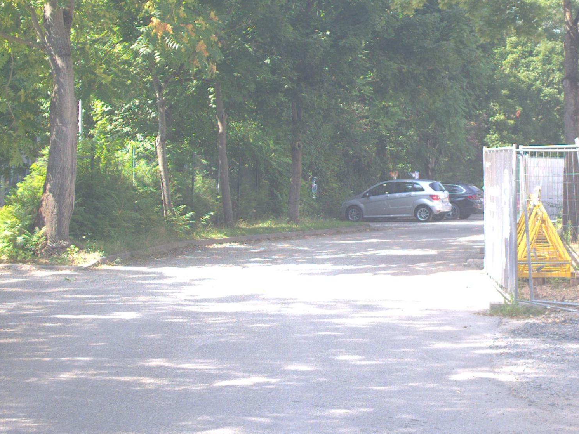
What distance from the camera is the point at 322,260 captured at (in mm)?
24627

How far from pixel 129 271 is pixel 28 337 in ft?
28.8

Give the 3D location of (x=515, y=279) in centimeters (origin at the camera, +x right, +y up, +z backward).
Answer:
(287, -79, -1692)

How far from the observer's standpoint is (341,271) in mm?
22329

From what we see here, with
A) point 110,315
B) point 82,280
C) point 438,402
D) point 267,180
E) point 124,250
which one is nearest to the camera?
point 438,402

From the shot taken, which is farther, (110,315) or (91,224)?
(91,224)

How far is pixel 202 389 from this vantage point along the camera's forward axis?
10113mm

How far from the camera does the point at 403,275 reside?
21.5 meters

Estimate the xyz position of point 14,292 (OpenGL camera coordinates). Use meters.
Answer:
(-3.79, -1.04, -18.40)

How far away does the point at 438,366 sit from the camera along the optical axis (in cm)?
1169

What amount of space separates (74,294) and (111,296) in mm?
759

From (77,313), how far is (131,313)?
626 millimetres

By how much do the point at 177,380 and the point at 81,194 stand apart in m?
12.7

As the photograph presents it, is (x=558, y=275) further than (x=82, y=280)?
No

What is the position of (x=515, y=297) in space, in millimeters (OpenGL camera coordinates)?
(3064, -1083, -18020)

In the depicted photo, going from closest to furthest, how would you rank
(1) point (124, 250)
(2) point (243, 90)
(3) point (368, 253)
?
1. (1) point (124, 250)
2. (3) point (368, 253)
3. (2) point (243, 90)

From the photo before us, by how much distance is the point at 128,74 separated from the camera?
25.6m

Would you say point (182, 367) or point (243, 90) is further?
point (243, 90)

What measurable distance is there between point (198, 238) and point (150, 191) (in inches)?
59.8

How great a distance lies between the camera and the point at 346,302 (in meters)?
17.3

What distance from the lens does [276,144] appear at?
43.2 metres

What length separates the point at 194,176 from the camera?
32051 millimetres

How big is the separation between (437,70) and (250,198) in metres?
7.25
